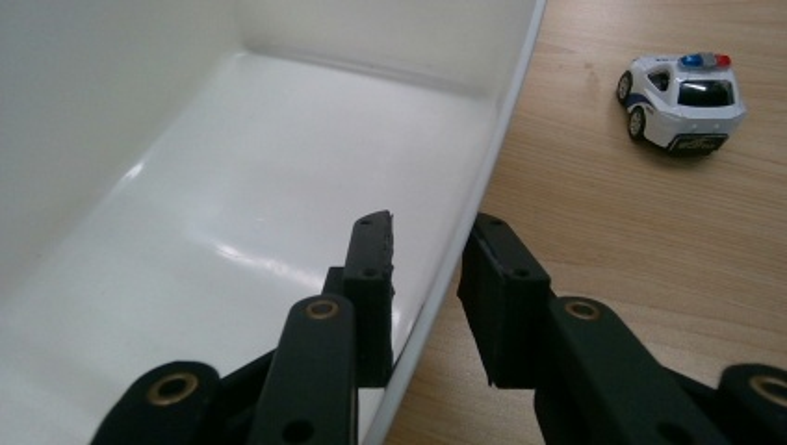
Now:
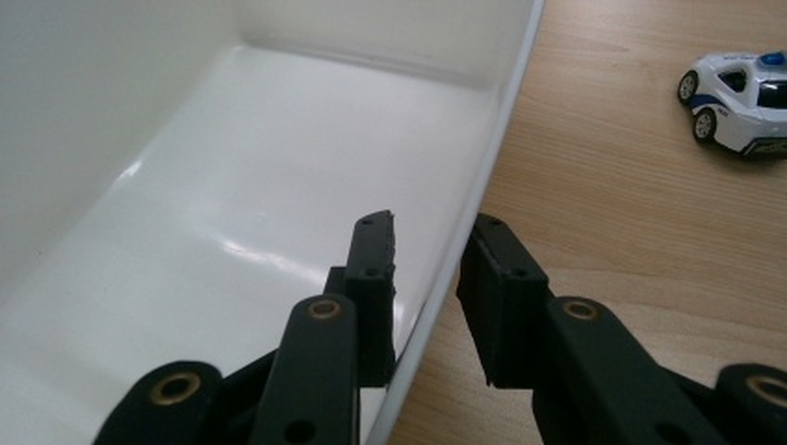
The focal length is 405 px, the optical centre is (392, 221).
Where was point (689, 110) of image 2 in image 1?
[625, 108]
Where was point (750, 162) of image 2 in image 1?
[677, 158]
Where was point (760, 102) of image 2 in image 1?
[680, 101]
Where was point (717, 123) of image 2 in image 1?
[645, 120]
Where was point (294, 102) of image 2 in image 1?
[254, 101]
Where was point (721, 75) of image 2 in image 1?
[650, 75]
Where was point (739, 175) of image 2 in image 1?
[667, 170]
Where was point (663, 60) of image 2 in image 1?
[606, 61]
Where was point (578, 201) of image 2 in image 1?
[514, 194]
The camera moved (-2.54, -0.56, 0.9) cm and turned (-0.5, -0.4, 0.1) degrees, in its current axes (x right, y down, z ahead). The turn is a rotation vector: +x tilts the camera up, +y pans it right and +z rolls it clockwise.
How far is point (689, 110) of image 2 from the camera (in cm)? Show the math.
Match in image 1: (625, 108)
Lens distortion: small
Corrected for the turn = (625, 108) rotated by (0.5, 0.4, -0.1) degrees = (629, 103)
Parallax in x = 629 - 689 = -60 px
Pixels from centre = 629 - 392 = 237 px
Depth = (focal length * move right - pixels from centre * move ahead) / parallax = (405 * (-2.54) - 237 * 0.9) / (-60) = (-1028.7 - 213.3) / (-60) = -1242 / (-60) = 20.7 cm
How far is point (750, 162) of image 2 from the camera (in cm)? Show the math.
Match in image 1: (677, 158)
Lens distortion: small
Corrected for the turn = (677, 158) rotated by (0.5, 0.4, -0.1) degrees = (682, 154)
Parallax in x = 682 - 750 = -68 px
Pixels from centre = 682 - 392 = 290 px
Depth = (focal length * move right - pixels from centre * move ahead) / parallax = (405 * (-2.54) - 290 * 0.9) / (-68) = (-1028.7 - 261) / (-68) = -1289.7 / (-68) = 19.0 cm
